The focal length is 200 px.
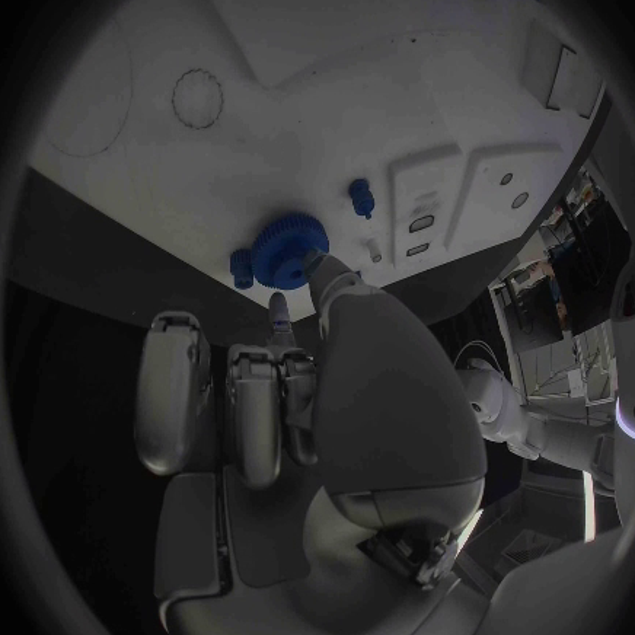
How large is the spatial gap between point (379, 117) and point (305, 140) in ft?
0.134

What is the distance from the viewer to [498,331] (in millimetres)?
1046

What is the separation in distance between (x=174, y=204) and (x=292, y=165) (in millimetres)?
74

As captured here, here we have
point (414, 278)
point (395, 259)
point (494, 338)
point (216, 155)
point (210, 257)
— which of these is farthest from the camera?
point (494, 338)

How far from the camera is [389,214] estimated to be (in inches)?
5.76

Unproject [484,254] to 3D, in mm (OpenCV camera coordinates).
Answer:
(261, -83, 235)

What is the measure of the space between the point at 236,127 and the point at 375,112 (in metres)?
0.069

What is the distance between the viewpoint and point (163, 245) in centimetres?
11.6

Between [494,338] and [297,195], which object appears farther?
[494,338]

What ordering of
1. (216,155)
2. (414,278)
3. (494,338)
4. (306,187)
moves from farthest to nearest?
1. (494,338)
2. (414,278)
3. (306,187)
4. (216,155)

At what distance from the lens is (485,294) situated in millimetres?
1136

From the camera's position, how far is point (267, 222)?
131 millimetres

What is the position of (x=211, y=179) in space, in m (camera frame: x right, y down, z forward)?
(-0.059, -0.062, 0.091)

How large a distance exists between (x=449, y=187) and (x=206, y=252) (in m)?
0.192

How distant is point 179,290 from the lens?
0.170 m

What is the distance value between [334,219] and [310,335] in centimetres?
28.1

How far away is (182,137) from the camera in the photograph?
66mm

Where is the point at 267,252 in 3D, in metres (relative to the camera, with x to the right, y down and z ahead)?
(-0.036, -0.037, 0.134)

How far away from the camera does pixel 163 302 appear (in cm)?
17.7

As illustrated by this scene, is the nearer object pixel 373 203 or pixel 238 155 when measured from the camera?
pixel 238 155

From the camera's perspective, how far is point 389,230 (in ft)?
0.541

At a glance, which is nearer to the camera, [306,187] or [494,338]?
[306,187]

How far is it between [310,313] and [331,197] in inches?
7.47
